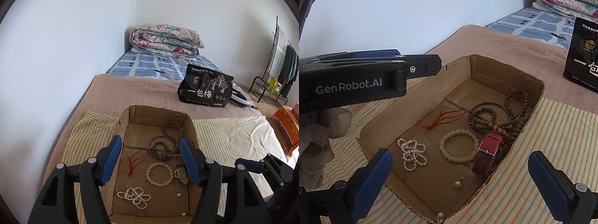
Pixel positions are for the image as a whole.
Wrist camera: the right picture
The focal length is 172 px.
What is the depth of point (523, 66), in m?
0.408
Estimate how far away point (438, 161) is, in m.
0.236
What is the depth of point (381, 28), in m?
0.374
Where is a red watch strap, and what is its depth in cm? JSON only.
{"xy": [486, 154], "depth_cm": 18.5}
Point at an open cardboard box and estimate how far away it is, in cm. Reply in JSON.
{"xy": [457, 71], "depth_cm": 33.6}
